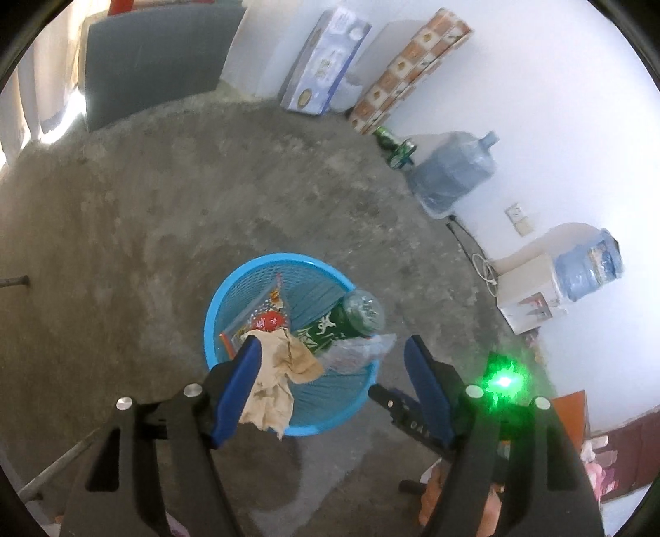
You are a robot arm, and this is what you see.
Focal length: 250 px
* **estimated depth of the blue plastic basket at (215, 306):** 27.3 cm.
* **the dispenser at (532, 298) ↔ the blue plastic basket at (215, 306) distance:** 132.1 cm.
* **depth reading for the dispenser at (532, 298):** 95.1 cm.
